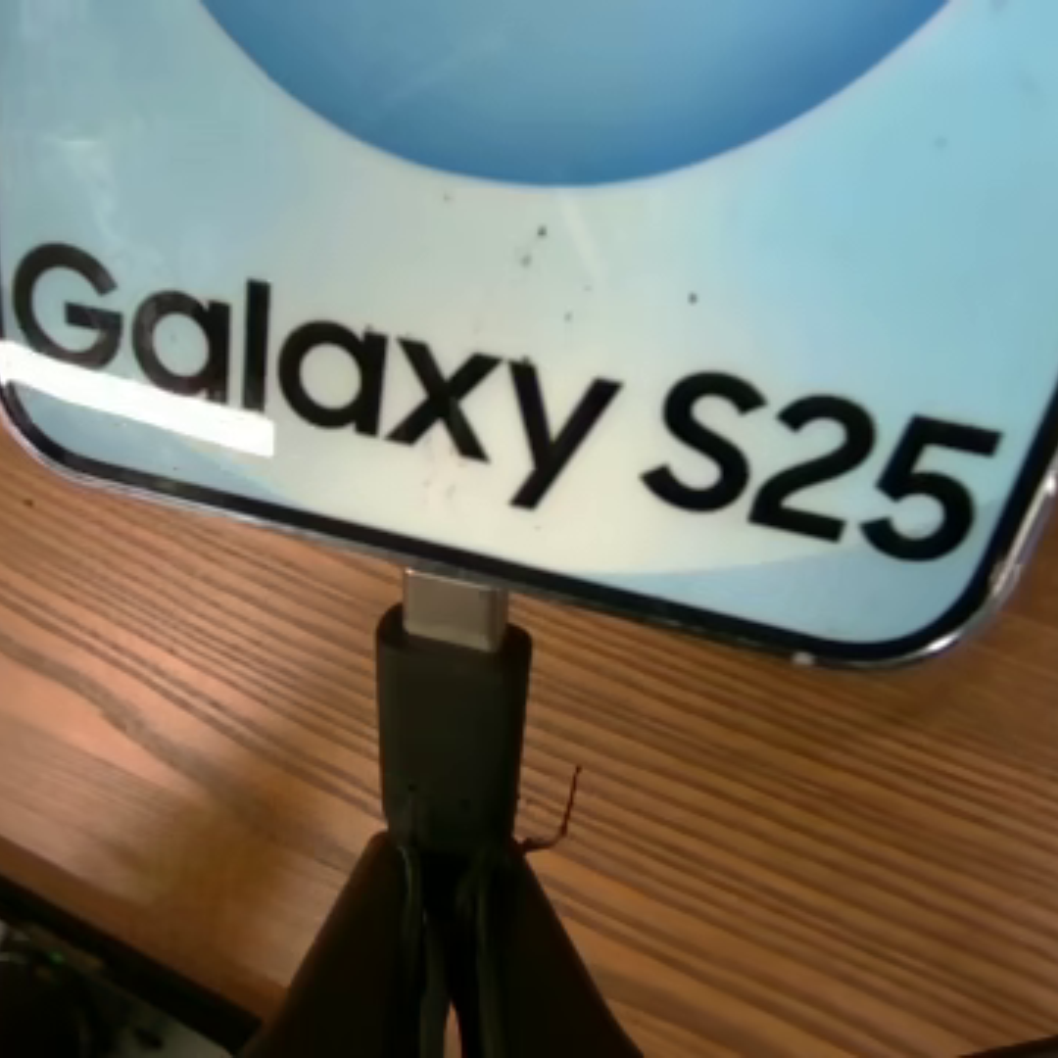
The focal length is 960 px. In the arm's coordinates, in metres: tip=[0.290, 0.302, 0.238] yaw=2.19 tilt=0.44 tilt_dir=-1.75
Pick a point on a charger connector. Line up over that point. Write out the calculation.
Charger connector: at (454, 706)
Going straight down, the gripper lands at: (676, 548)
Error right in the image ≈ 0.003 m
Error up in the image ≈ 0.020 m (as if seen from straight overhead; perspective puts the point's pixel below the landing spot)
Image right, in the arm's axes = (cos(yaw), sin(yaw)) = (cos(2.19), sin(2.19)) = (-0.580, 0.814)
Image up, in the arm's axes = (-sin(yaw), cos(yaw)) = (-0.814, -0.580)
Move = error right × image right + error up × image up = 0.003 × (-0.580, 0.814) + 0.020 × (-0.814, -0.580) = (-0.018, -0.009) m
Goal = tip + move = (0.290, 0.302) + (-0.018, -0.009) = (0.272, 0.293) m
Length of the move = √((-0.018)² + (-0.009)²) = 0.02012 m
Lined up before the move (within 0.02 m)? 0.02012 ≥ 0.02, so no
